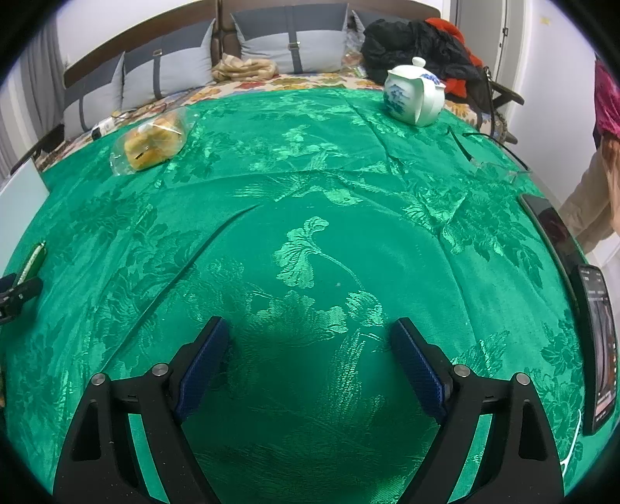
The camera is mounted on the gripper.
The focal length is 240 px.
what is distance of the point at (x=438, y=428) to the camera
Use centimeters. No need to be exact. Close to 8 centimeters.
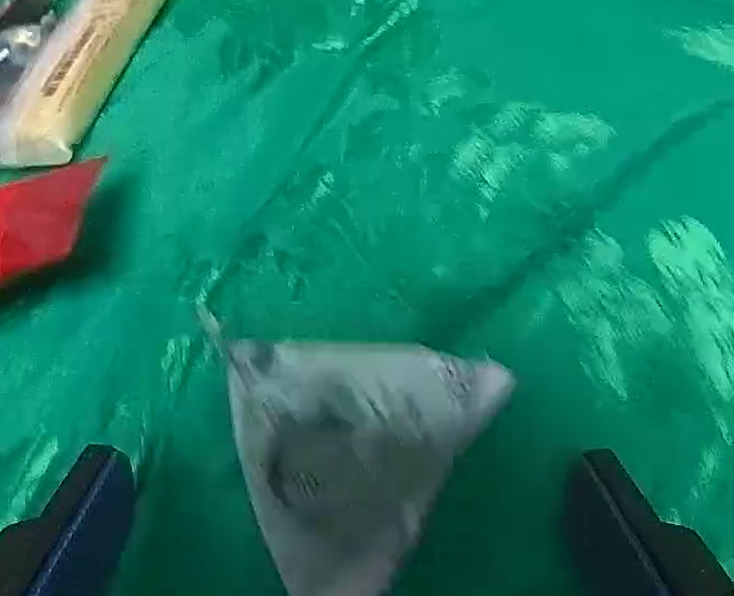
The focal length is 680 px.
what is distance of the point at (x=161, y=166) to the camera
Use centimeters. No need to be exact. Close to 18 centimeters.
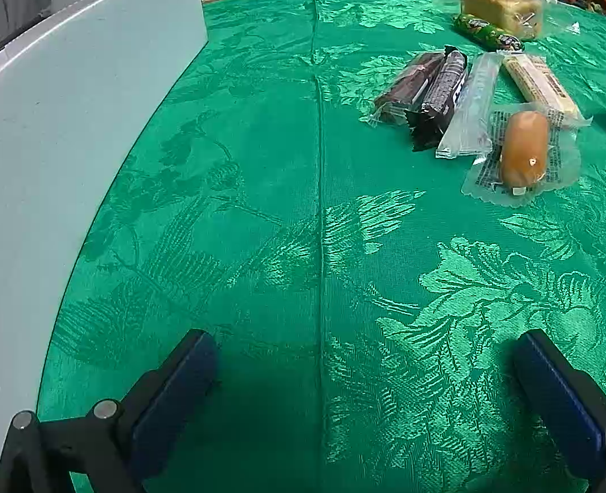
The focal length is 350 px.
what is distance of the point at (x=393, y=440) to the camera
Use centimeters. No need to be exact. Close to 9 centimeters.
